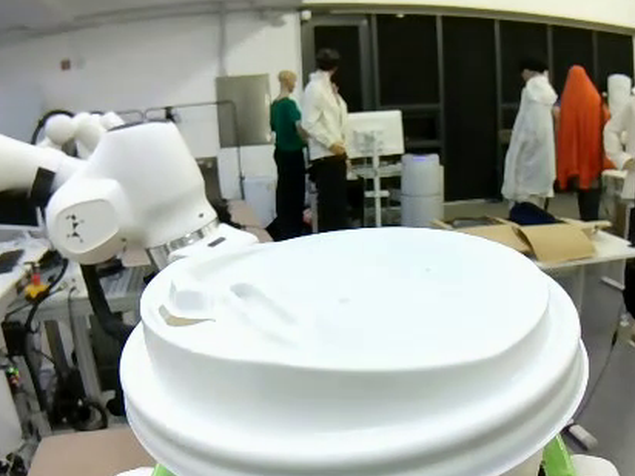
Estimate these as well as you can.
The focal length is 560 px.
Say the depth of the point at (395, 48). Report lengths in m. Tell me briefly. Roughly 6.36 m from the viewpoint.
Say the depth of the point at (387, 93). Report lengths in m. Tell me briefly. Roughly 6.44 m from the viewpoint.
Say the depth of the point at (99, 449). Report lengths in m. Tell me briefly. Roughly 0.90 m from the viewpoint.
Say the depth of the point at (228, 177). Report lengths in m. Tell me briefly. Roughly 6.34 m from the viewpoint.
